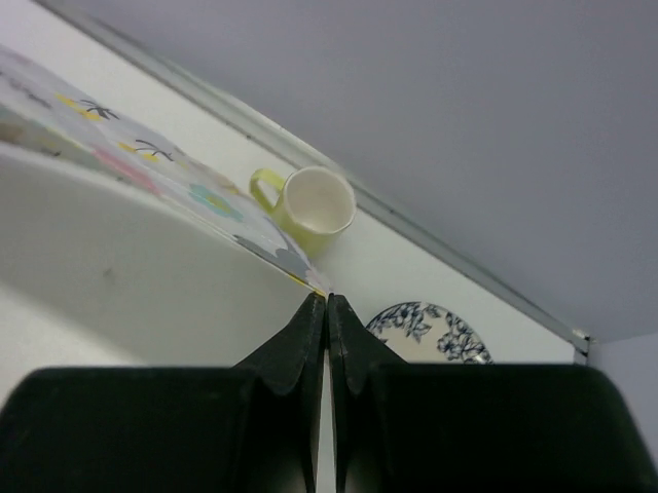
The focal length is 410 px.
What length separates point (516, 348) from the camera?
58.9 centimetres

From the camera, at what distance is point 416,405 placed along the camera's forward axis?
0.105ft

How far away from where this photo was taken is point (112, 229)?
0.455 meters

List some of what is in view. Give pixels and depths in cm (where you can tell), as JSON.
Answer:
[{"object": "yellow cup", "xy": [320, 205], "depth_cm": 46.6}, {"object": "placemat", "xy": [135, 154]}, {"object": "blue-patterned plate", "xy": [432, 329], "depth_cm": 54.8}]

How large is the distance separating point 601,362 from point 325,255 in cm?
48.9

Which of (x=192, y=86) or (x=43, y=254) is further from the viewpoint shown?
(x=192, y=86)

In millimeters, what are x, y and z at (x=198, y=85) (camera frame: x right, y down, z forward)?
(-183, -231, 584)

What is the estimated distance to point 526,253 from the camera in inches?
22.73

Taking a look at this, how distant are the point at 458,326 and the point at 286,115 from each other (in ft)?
1.237

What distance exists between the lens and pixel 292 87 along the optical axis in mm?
523

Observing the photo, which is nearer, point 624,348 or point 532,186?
point 532,186

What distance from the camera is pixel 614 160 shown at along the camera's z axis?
16.37 inches

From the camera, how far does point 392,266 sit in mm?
572

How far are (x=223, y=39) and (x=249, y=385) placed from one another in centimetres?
55.8

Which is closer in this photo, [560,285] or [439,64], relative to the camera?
[439,64]

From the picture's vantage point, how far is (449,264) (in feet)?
2.017

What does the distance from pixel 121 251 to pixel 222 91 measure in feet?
0.909

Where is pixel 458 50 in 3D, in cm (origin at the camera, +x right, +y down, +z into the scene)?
(13.1, -19.1, 39.6)
